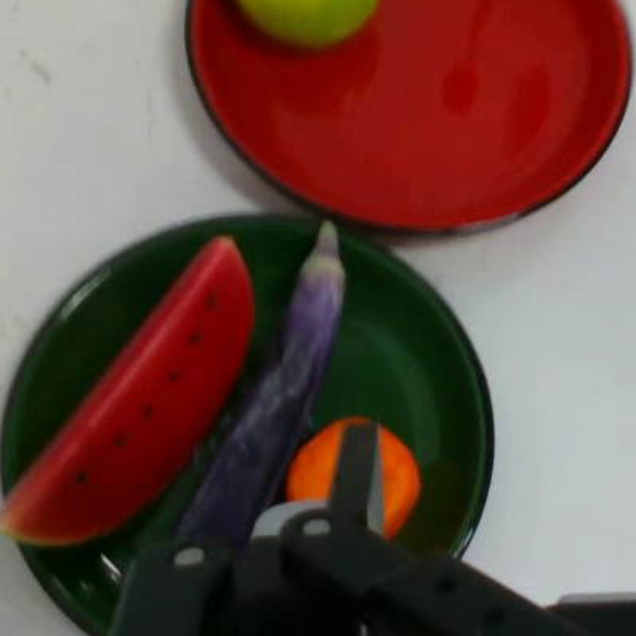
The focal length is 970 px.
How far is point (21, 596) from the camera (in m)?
0.444
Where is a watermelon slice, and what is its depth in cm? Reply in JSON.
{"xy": [133, 433], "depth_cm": 42.0}
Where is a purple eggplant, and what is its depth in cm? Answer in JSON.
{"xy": [258, 449], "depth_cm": 44.0}
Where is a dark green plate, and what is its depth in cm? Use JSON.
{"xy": [407, 370], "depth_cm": 49.1}
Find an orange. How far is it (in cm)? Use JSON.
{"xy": [311, 474], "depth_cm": 43.2}
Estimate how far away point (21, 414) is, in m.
0.436
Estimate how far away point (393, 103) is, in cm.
55.4
